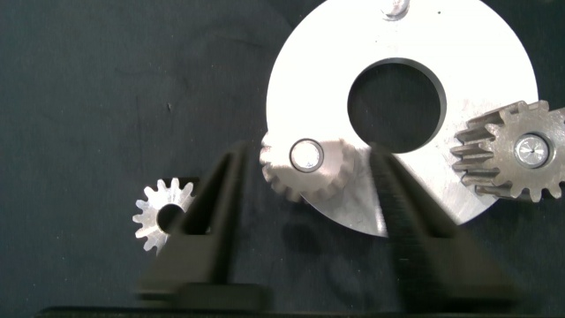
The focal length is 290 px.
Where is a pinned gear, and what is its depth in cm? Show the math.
Location: (304, 168)
Edges: (263, 166), (351, 173)
Apparent size = √((351 - 263)² + (173 - 166)²) = 88 px
Real size ≈ 3.8 cm
Depth = focal length × real size / apparent size = 290 × 3.8 / 88 = 12.5 cm
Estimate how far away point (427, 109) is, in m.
0.159
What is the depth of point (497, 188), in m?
0.129
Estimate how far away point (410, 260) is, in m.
0.086
